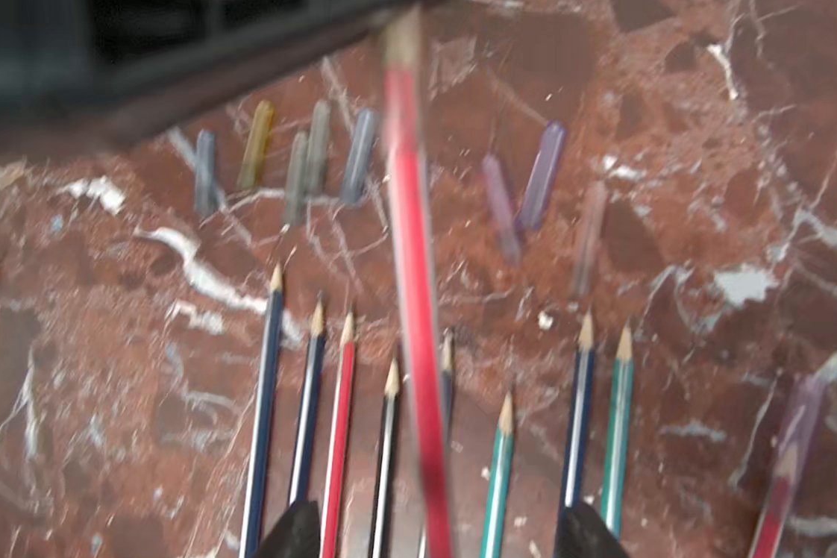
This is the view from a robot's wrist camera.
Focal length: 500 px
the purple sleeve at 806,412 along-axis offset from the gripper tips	7.4 centimetres
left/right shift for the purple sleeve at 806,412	13.2 centimetres to the right
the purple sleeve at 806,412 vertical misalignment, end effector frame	4.5 centimetres down
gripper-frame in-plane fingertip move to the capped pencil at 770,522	11.5 centimetres to the right and 7.2 centimetres down
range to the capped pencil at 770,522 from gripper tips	14.5 centimetres
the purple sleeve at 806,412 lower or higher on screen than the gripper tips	higher
